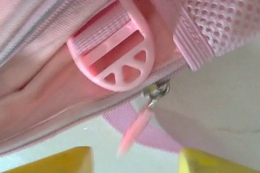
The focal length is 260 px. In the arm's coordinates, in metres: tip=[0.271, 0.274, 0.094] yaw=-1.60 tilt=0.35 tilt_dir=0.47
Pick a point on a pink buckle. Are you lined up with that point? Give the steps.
Pink buckle: at (113, 53)
Spot straight below the gripper: (156, 98)
Gap right in the picture ≈ -0.012 m
Gap up in the picture ≈ 0.037 m
Picture right, in the arm's axes = (cos(yaw), sin(yaw)) = (cos(-1.60), sin(-1.60)) = (-0.029, -1.000)
Picture up, in the arm's axes = (-sin(yaw), cos(yaw)) = (1.000, -0.029)
Move = gap right * picture right + gap up * picture up = -0.012 * (-0.029, -1.000) + 0.037 * (1.000, -0.029) = (0.037, 0.011) m
New position = tip + move = (0.271, 0.274) + (0.037, 0.011) = (0.308, 0.285) m
Length of the move = sqrt(0.037^2 + 0.011^2) = 0.039 m
Lined up (within 0.02 m)? 0.039 >= 0.02, so no
